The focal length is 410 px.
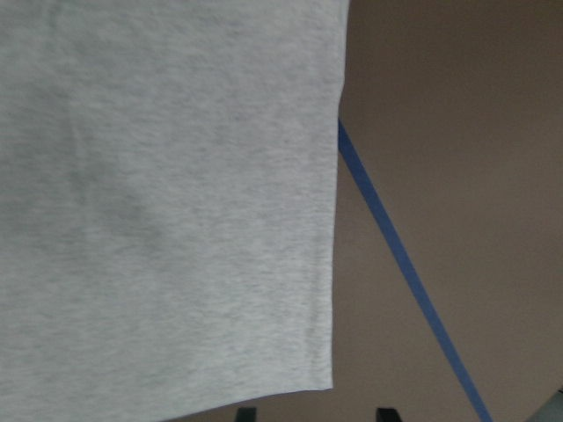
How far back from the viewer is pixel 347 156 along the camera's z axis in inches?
10.39

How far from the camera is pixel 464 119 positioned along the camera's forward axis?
0.941ft

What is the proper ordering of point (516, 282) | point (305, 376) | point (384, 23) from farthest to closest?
1. point (516, 282)
2. point (305, 376)
3. point (384, 23)

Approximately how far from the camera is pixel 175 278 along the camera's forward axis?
9.33 inches

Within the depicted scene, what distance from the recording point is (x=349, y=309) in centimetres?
28.7

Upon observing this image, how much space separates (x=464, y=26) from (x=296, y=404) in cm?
28.4

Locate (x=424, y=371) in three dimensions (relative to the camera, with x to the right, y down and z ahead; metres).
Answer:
(0.112, 0.128, 0.321)

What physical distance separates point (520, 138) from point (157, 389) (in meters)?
0.309

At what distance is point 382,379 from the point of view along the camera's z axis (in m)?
0.309

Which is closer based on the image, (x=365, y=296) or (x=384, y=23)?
(x=384, y=23)

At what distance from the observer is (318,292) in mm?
275

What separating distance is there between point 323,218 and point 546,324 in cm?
24.6

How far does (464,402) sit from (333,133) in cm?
25.8

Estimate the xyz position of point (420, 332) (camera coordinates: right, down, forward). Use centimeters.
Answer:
(10.6, 9.4, 31.2)

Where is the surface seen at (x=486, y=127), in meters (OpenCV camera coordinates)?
(0.148, -0.059, 0.294)

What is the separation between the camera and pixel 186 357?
0.251 m

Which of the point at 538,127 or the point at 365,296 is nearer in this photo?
the point at 365,296

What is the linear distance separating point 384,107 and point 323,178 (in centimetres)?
6.2

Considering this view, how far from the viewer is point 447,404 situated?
0.337 metres

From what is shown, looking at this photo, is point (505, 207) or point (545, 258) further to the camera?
point (545, 258)

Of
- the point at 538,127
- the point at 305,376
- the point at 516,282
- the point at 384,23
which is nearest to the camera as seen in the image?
the point at 384,23

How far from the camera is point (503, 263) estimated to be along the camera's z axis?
0.326m

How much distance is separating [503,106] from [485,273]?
12.8 cm
